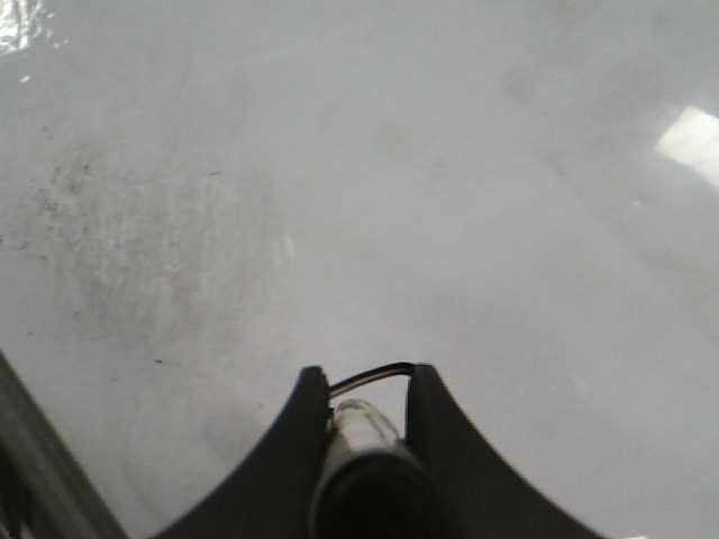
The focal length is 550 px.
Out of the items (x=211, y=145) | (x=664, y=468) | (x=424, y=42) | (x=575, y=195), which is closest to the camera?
(x=664, y=468)

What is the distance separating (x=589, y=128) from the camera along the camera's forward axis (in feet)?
0.631

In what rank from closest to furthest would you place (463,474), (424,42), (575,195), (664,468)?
(463,474) < (664,468) < (575,195) < (424,42)

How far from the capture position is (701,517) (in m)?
0.158

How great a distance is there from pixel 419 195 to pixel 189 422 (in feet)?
0.404

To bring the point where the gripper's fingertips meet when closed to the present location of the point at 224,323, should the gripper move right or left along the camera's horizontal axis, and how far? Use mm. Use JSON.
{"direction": "left", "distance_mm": 56}

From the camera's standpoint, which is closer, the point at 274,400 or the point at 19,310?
the point at 274,400

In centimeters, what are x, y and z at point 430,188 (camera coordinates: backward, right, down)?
(-20.5, 2.5, -2.6)

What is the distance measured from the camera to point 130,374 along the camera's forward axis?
224mm

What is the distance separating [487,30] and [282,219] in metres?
0.107

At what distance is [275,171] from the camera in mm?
226

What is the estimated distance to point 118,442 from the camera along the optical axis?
21.8cm

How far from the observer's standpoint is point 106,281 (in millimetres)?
239

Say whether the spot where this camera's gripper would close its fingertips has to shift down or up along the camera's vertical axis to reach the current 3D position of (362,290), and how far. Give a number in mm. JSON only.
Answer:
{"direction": "up", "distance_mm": 20}

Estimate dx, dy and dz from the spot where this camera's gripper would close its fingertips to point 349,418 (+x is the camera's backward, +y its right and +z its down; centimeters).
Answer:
(-2.5, -0.4, 1.0)

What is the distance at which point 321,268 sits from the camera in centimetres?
21.0

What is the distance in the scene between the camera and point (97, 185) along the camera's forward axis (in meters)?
0.253

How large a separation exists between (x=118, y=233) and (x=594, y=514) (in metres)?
0.212

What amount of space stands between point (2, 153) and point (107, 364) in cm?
13.0

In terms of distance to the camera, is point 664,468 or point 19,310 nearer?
point 664,468

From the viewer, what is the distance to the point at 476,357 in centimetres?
18.6

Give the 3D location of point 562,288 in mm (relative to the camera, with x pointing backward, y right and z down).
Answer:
(-183, 66, 10)

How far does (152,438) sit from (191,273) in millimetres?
66

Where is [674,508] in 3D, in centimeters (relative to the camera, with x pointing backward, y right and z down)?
(-16.0, 9.0, 7.2)

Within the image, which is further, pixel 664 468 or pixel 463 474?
pixel 664 468

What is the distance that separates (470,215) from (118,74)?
183mm

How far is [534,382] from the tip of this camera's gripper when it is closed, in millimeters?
83
